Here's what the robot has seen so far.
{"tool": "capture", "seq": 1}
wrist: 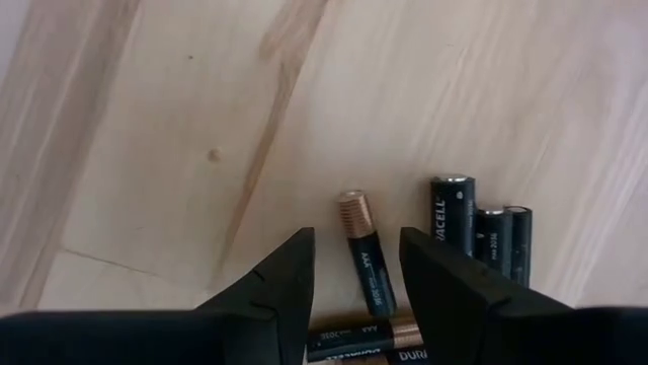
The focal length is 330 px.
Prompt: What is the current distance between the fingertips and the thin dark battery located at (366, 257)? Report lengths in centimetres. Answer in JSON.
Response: {"value_cm": 0.6}

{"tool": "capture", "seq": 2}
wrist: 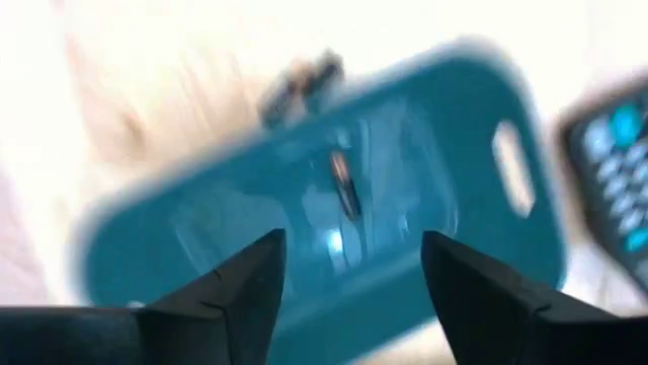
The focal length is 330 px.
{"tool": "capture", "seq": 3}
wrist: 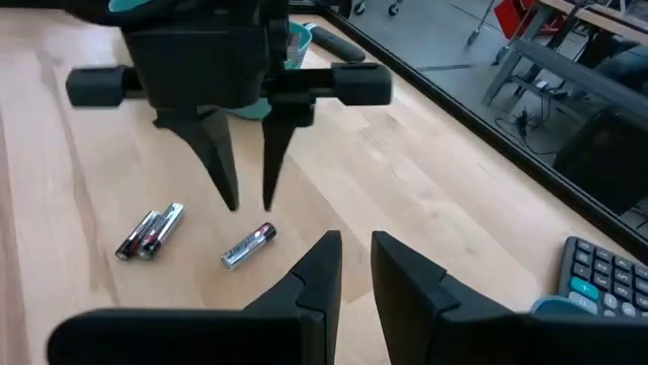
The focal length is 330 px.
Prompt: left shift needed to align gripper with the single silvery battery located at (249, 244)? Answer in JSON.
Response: {"value": true}

